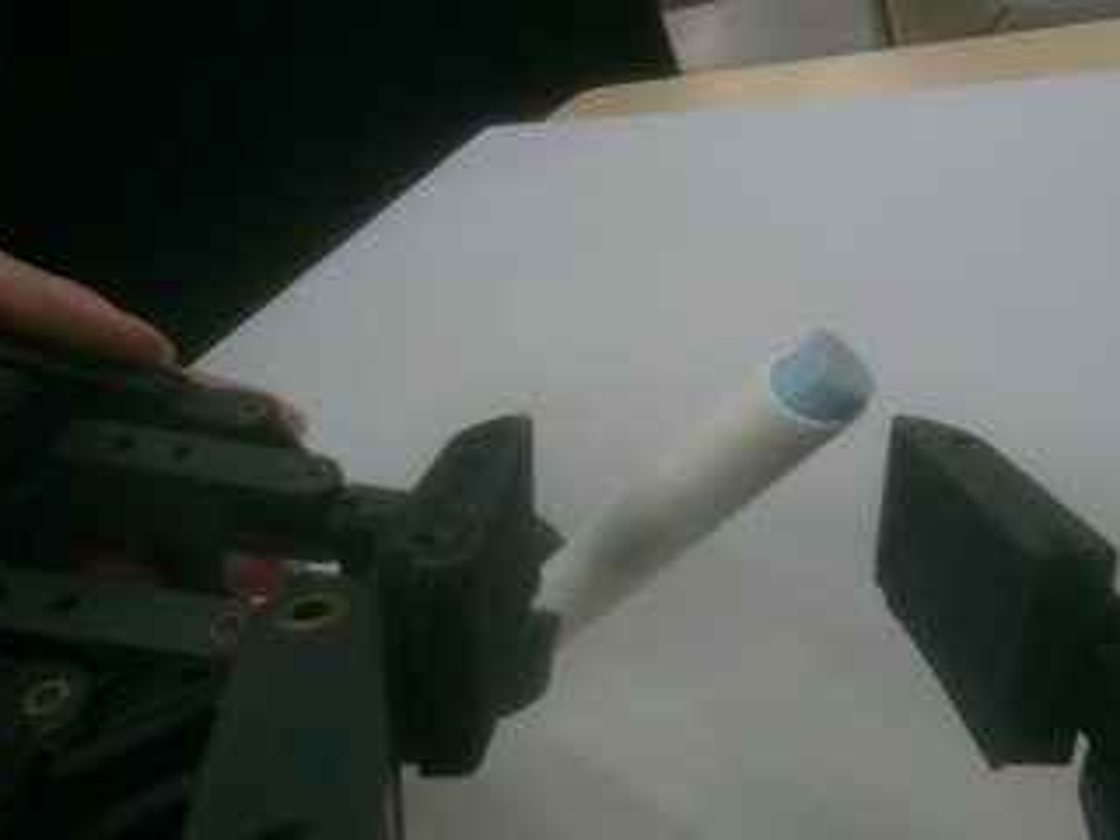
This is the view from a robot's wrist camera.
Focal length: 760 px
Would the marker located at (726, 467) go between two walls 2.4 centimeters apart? yes
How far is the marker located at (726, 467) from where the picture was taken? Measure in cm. approx. 9.9 centimeters
